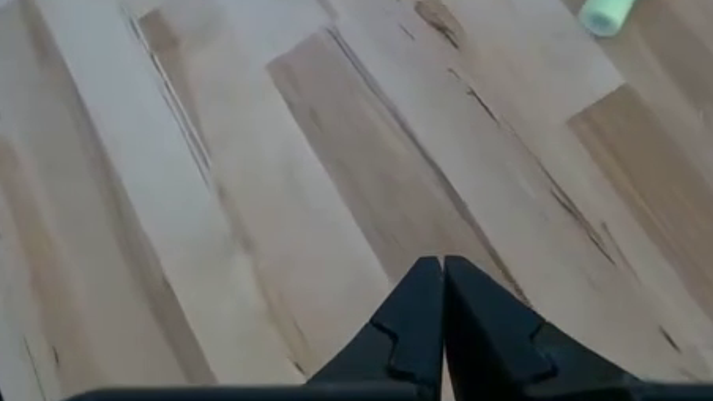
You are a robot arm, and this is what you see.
**Question:** Report the depth value at pixel (256, 8).
[A] 10 inches
[B] 21 inches
**Answer:** A

**Question:** What's nearer the camera in this picture, pixel (671, 269) or pixel (160, 384)?
[A] pixel (160, 384)
[B] pixel (671, 269)
**Answer:** B

**Question:** How far off is pixel (250, 157) from whoever took this picture?
[A] 10 inches
[B] 5 inches
**Answer:** A

